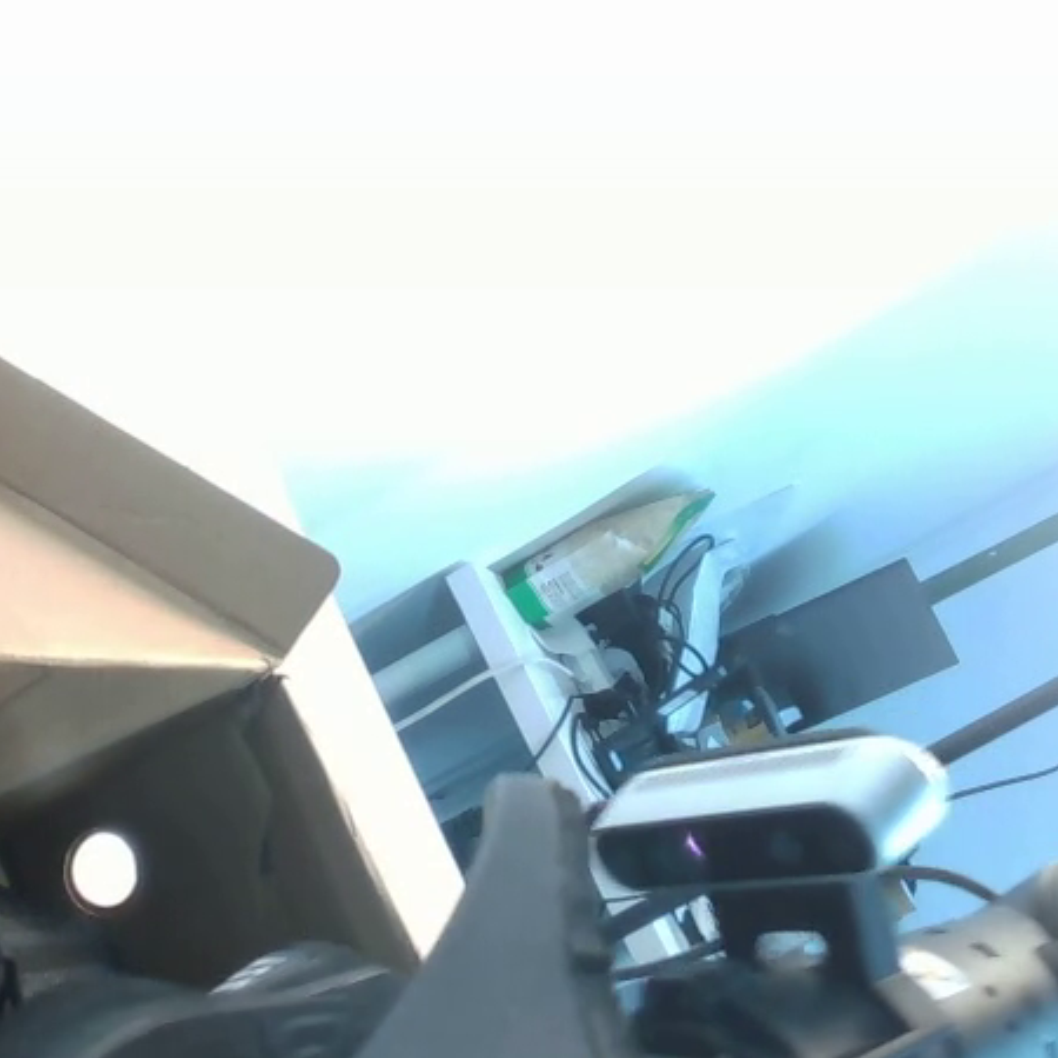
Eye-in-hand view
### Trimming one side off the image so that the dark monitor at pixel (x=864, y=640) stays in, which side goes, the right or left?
left

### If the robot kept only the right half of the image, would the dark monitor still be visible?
yes

